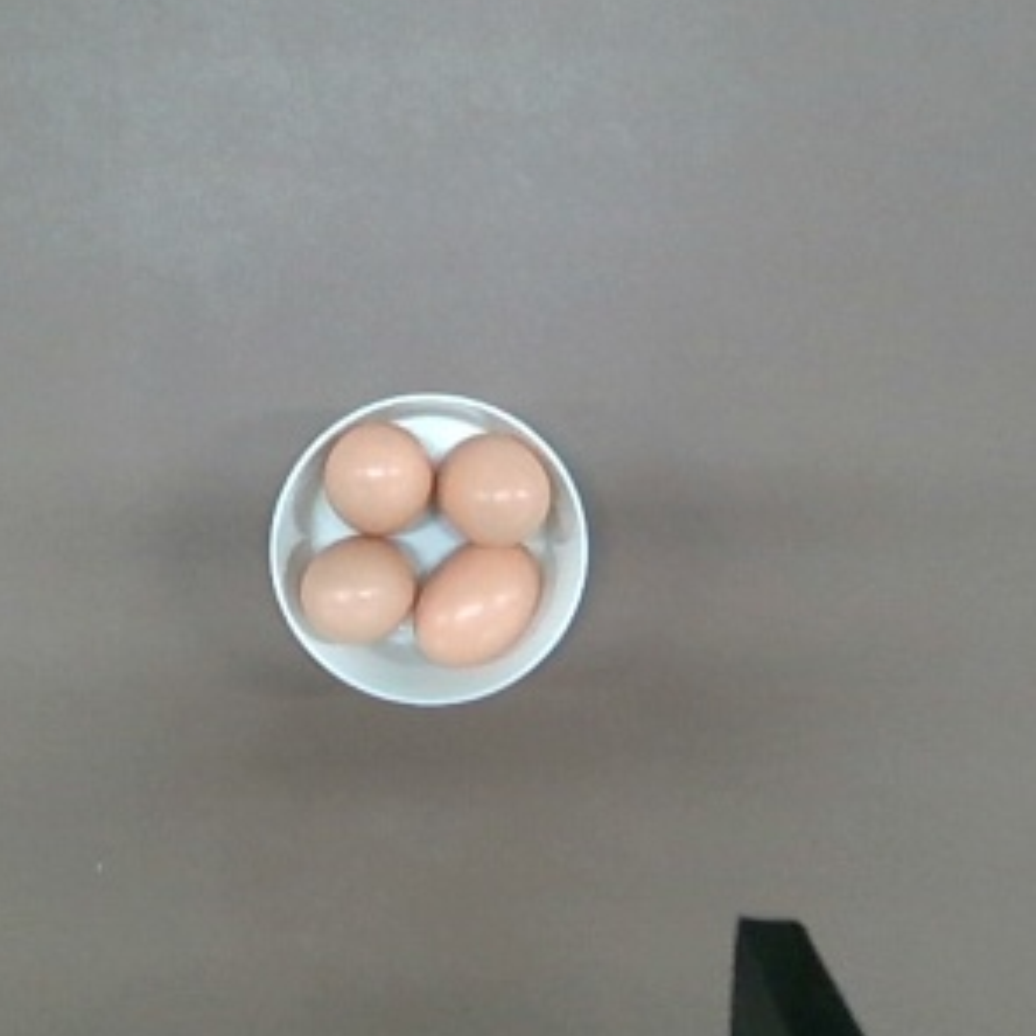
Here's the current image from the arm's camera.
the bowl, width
121 mm

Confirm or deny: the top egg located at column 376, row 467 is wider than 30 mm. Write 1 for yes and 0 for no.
1

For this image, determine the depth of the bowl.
528 mm

